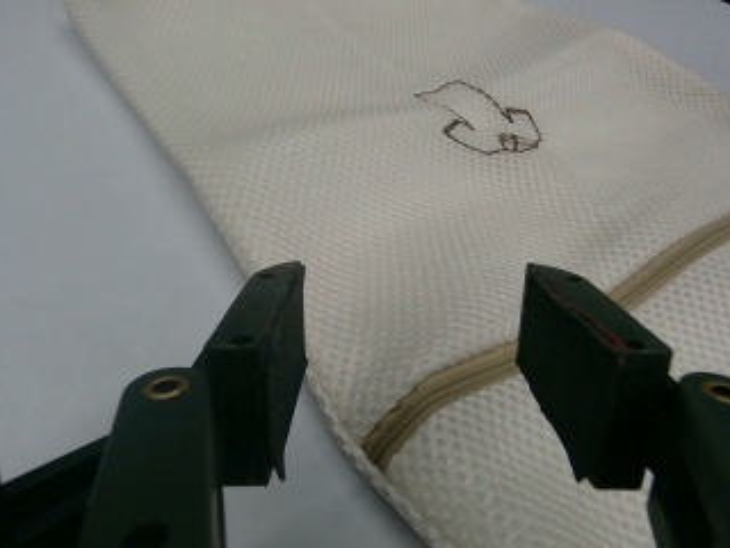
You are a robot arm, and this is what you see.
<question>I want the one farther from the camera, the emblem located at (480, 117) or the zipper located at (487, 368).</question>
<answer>The emblem is further.</answer>
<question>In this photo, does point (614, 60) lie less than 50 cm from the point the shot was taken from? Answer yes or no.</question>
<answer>Yes.</answer>
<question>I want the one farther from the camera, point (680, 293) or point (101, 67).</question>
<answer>Point (101, 67), it's more distant.</answer>
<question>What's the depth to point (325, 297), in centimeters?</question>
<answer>Estimated at 17 cm.</answer>
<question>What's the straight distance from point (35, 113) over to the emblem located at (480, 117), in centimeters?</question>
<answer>Around 21 cm, point to point.</answer>
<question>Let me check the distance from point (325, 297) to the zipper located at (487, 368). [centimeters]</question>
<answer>The distance is about 6 cm.</answer>
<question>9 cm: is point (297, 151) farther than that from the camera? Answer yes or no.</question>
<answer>Yes.</answer>
